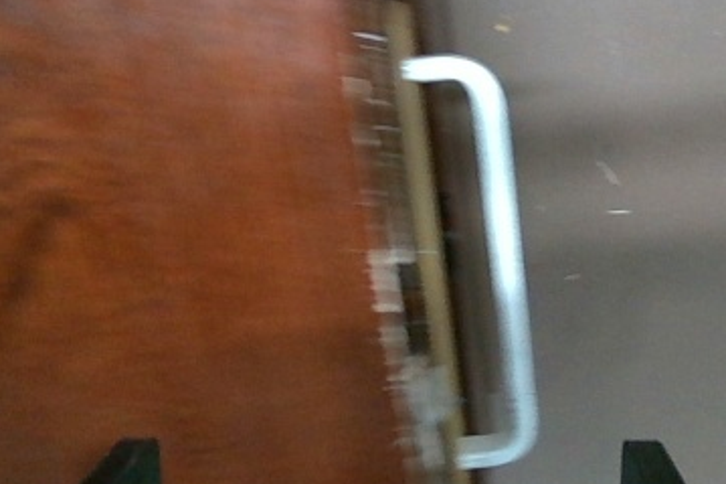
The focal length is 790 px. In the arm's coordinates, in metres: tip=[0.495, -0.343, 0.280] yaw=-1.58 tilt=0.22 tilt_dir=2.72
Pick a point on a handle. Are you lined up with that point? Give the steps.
Handle: at (478, 448)
Spot straight below the gripper: (442, 235)
Offset right in the image: about 0.012 m
Offset up in the image: about -0.095 m
Image right, in the arm's axes = (cos(yaw), sin(yaw)) = (cos(-1.58), sin(-1.58)) = (-0.009, -1.000)
Image up, in the arm's axes = (-sin(yaw), cos(yaw)) = (1.000, -0.009)
Move = offset right * image right + offset up * image up = 0.012 * (-0.009, -1.000) + (-0.095) * (1.000, -0.009) = (-0.095, -0.011) m
Target = tip + move = (0.495, -0.343) + (-0.095, -0.011) = (0.400, -0.354) m
Distance to move = sqrt((-0.095)^2 + (-0.011)^2) = 0.096 m
Lined up (within 0.02 m)? 0.096 >= 0.02, so no
